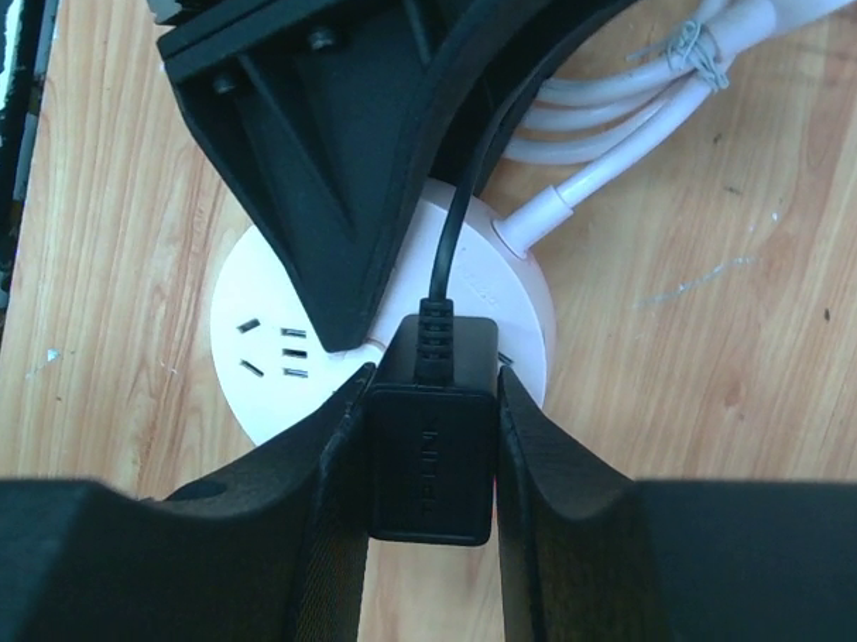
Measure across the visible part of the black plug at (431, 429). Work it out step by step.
True span ≈ 3.8 cm
Endpoints: (431, 352), (431, 542)
Span in the image = 542 − 352 = 190 px
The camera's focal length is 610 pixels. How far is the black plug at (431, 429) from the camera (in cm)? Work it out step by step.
Distance = focal length × true span ÷ span in the image = 610 × 3.8 ÷ 190 = 12.2 cm
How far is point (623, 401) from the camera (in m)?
0.216
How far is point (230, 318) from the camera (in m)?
0.172
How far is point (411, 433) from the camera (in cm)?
11.7
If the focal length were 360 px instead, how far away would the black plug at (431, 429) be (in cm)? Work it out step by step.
Distance = focal length × true span ÷ span in the image = 360 × 3.8 ÷ 190 = 7.2 cm
